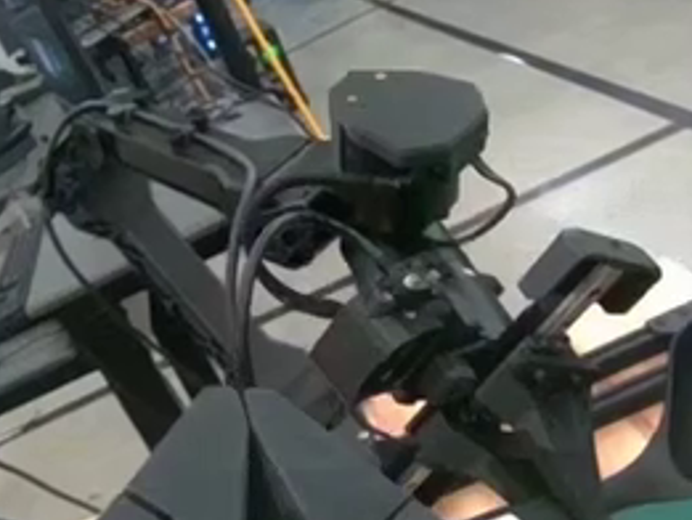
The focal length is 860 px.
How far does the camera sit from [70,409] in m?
2.96

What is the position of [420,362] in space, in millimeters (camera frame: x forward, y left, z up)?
(426, -33, -49)

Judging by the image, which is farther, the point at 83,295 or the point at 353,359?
the point at 83,295

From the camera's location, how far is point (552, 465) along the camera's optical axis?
39.6 centimetres

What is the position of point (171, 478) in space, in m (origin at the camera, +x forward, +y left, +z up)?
(0.076, 0.016, -0.020)

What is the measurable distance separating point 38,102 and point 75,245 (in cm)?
405.4

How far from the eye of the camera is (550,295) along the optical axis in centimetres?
39.7

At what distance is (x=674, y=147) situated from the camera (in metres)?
2.99

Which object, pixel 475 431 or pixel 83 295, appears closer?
pixel 475 431

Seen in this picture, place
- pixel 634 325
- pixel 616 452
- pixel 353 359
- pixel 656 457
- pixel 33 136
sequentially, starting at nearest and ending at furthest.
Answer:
pixel 353 359, pixel 656 457, pixel 616 452, pixel 634 325, pixel 33 136

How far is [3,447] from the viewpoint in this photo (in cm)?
291.8

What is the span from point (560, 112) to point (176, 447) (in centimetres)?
358.7

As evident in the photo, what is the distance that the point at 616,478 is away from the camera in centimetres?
43.5

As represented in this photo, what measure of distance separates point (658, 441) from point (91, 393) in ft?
9.23

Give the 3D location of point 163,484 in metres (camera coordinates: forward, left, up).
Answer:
(0.074, 0.016, -0.020)

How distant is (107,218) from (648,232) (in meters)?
2.21

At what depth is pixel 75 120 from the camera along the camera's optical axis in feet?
2.08

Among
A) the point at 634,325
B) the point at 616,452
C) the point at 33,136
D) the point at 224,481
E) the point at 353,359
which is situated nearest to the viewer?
the point at 224,481

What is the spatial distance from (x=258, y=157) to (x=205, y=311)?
0.18 m

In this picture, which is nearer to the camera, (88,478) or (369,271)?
(369,271)

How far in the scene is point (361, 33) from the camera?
18.229 feet

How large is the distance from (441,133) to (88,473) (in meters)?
2.44

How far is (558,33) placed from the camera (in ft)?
13.93
